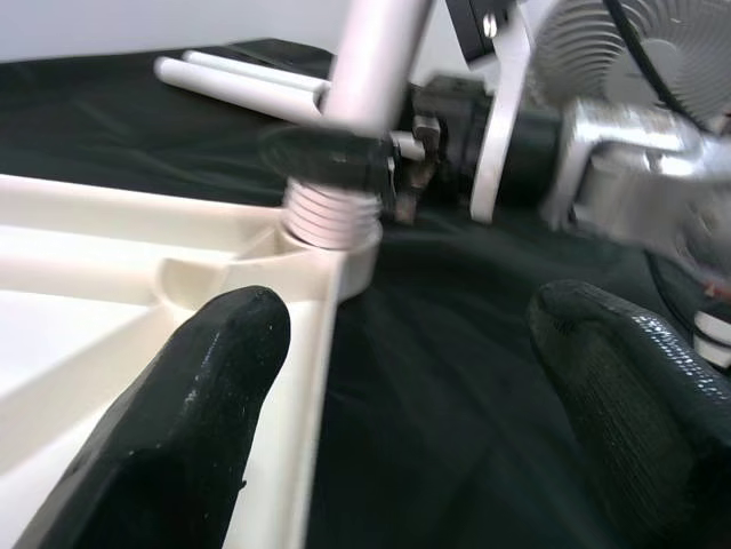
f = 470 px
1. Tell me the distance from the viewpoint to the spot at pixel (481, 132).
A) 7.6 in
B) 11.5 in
A
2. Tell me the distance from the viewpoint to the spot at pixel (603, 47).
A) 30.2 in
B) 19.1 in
B
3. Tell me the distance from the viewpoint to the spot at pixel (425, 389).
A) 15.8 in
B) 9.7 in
B
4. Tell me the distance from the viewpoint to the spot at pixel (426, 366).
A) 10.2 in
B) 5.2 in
A
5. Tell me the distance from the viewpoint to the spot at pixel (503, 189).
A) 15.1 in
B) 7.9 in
B
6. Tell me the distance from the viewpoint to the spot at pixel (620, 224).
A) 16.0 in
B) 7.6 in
B
